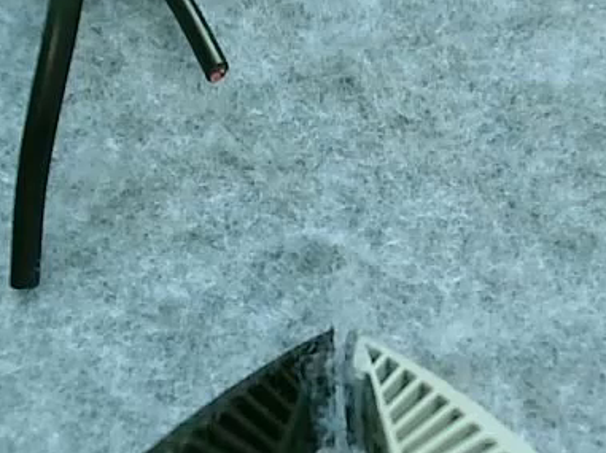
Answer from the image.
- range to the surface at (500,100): 5.3 inches
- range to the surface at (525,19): 5.4 inches
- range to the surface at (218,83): 5.6 inches
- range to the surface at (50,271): 5.6 inches
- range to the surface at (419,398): 4.3 inches
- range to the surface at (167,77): 5.7 inches
